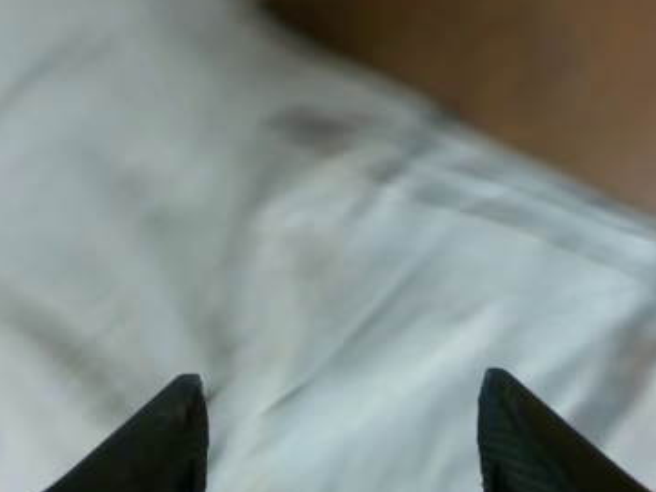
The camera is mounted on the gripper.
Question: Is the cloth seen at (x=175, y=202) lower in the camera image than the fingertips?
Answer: No.

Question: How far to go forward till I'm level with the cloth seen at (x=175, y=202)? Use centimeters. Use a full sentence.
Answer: The axial distance from the jaws to the cloth seen at (x=175, y=202) is 13.3 cm.

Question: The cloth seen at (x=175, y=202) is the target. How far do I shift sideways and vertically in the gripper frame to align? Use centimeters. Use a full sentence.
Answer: To line the gripper up with the cloth seen at (x=175, y=202) in its own frame, it should move 6.3 cm to the left and 2.2 cm down.

